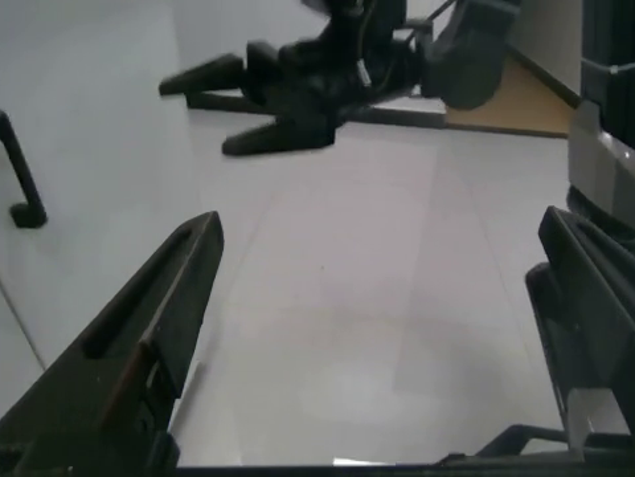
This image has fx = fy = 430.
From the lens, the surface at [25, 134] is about 39.4 centimeters away.
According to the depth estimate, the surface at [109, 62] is 49.8 centimeters from the camera.
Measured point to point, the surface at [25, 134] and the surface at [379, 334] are 80.3 centimeters apart.
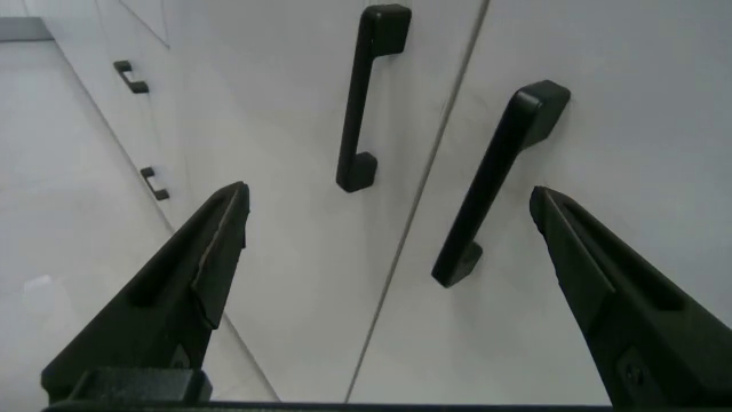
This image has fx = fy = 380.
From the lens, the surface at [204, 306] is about 8.7 centimeters away.
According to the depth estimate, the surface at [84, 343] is 6.6 centimeters from the camera.
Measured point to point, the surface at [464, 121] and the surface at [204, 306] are 13.2 centimeters apart.
